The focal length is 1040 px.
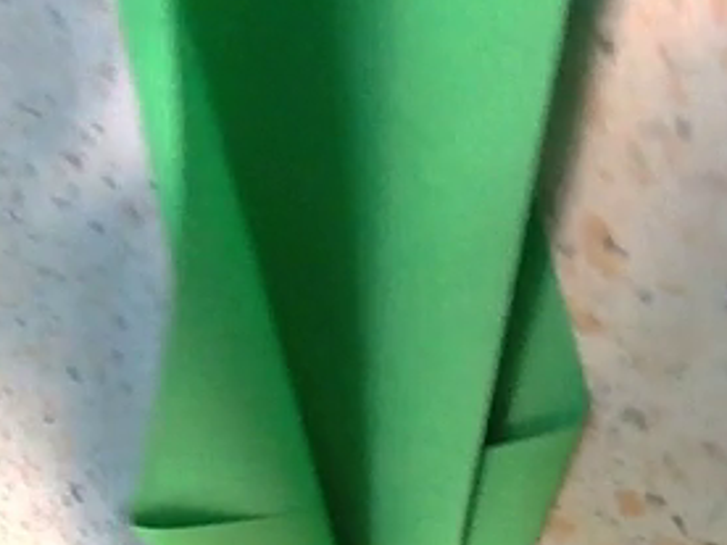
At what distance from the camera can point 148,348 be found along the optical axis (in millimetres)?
164

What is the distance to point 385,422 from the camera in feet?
0.368

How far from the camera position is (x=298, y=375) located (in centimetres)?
12.3

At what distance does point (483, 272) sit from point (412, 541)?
3.3 cm

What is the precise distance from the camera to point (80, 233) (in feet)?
0.580

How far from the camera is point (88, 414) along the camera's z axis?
18.8 centimetres

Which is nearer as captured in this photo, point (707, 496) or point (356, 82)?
point (707, 496)

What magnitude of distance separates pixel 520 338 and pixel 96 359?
103 millimetres

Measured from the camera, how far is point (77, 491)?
0.199m

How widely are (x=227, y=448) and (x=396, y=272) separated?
0.028 meters

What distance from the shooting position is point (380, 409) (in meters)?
0.113

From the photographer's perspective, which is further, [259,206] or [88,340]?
[88,340]

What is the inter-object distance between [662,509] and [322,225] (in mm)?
47

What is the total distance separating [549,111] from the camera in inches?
3.73

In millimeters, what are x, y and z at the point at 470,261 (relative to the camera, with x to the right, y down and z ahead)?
(10, -1, 100)

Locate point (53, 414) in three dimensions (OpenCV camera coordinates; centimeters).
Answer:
(-6.2, 2.8, 20.2)

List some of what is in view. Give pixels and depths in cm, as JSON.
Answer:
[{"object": "paper plane", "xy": [370, 122], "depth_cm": 10.7}]

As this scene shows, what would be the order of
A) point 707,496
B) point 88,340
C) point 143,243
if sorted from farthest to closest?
point 88,340 → point 143,243 → point 707,496
